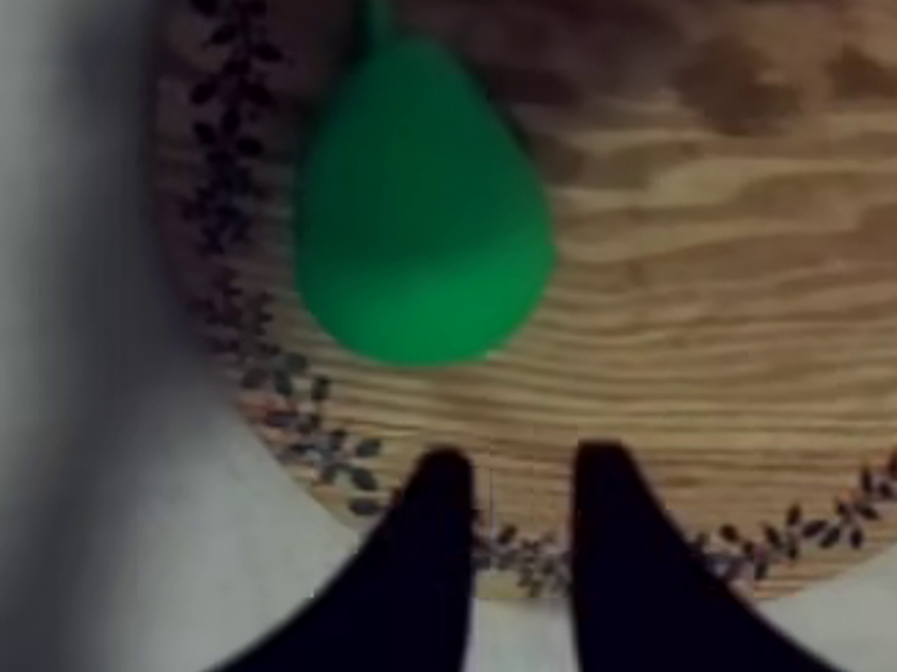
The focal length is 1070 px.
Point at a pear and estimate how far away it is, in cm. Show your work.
Pixel: (416, 213)
Edges: (369, 359), (478, 86)
Size in pixels = √((478 − 369)² + (359 − 86)²) = 294 px
Physical size ≈ 6.9 cm
Depth = focal length × physical size / size in pixels = 1070 × 6.9 / 294 = 25.1 cm
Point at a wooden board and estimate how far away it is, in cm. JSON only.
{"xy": [821, 130], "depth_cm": 30.5}
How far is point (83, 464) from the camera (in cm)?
28.6
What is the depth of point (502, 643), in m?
0.33
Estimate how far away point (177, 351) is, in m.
0.28
